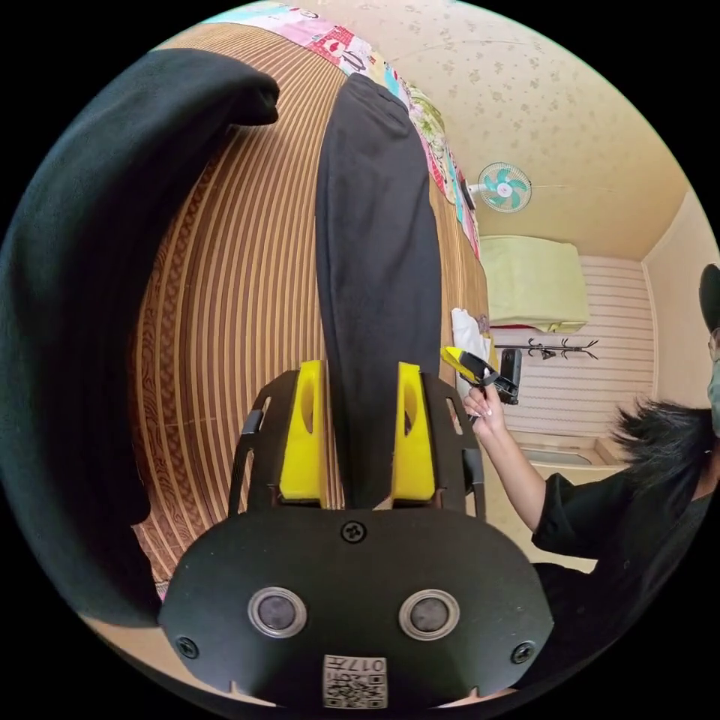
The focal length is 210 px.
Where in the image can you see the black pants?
(378,256)

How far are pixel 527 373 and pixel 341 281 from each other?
8.832 feet

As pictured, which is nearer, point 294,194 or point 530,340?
point 294,194

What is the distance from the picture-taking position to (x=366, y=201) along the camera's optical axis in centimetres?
24.8

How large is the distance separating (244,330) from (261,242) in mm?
81

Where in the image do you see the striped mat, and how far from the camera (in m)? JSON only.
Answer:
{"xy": [240, 285], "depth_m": 0.149}

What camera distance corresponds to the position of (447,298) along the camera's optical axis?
21.41 inches

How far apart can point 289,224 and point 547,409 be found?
9.834 feet

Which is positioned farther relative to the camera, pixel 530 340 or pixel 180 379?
pixel 530 340

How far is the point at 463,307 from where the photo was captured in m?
0.69

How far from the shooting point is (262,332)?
0.549 feet

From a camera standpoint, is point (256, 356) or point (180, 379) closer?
point (180, 379)

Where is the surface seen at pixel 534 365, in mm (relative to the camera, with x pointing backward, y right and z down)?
(-1988, 1994, -26)

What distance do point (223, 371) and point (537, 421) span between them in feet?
9.98

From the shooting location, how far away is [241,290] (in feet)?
0.49

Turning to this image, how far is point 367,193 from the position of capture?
24.7cm

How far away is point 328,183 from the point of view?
192mm

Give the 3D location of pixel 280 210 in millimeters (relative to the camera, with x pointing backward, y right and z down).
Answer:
(-165, -82, -155)

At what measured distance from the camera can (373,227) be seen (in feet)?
0.87
